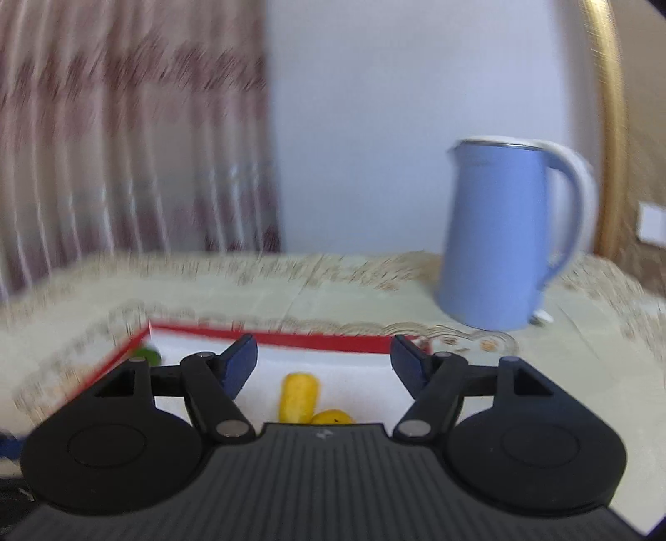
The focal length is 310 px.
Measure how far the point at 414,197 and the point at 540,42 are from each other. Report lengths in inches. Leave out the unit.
28.4
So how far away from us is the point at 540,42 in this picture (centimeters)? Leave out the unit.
55.7
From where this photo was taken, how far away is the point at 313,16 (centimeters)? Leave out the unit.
95.5
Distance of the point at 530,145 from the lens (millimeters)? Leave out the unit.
270
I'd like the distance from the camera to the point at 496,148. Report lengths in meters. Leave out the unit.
0.284
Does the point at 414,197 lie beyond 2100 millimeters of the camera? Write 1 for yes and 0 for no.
0
